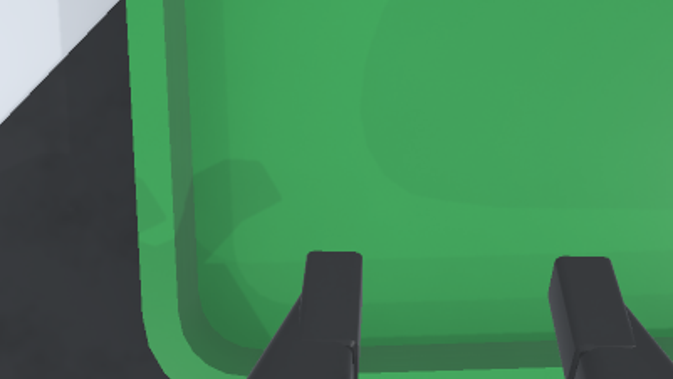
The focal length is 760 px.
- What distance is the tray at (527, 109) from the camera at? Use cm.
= 15.8
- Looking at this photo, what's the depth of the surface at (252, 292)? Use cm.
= 16.5
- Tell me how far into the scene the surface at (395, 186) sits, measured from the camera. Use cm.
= 16.1
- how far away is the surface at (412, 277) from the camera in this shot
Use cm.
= 16.3
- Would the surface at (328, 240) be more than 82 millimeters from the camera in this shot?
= yes
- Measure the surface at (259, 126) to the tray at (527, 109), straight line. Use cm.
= 5.7
